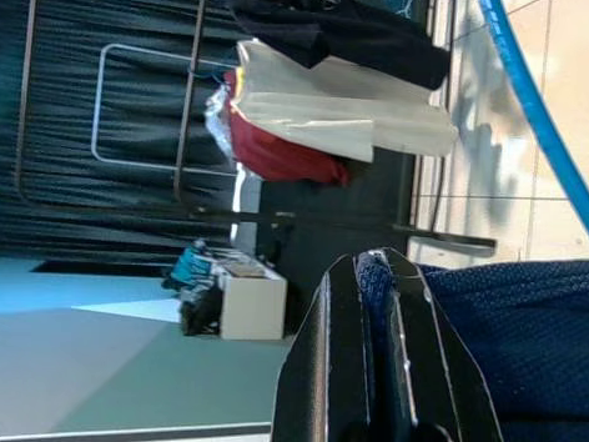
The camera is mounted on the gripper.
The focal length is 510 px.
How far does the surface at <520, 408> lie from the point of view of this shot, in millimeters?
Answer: 93mm
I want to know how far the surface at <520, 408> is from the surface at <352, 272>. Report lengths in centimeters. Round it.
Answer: 4cm
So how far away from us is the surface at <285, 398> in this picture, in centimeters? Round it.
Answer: 8cm
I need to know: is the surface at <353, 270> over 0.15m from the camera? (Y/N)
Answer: N
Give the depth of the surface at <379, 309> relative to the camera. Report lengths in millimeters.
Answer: 84mm
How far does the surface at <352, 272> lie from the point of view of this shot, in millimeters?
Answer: 91mm
